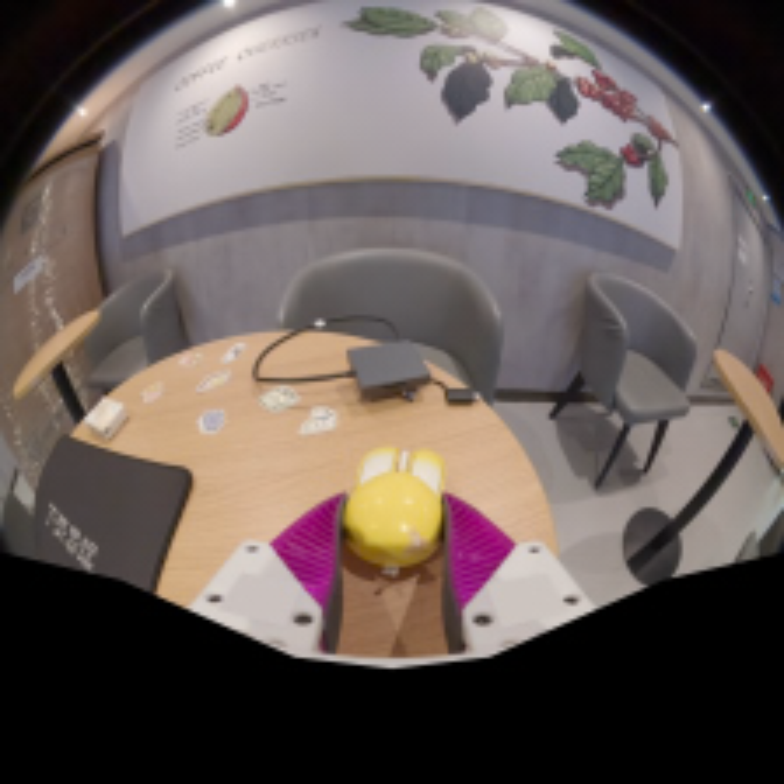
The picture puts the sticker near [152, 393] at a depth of 303 millimeters.
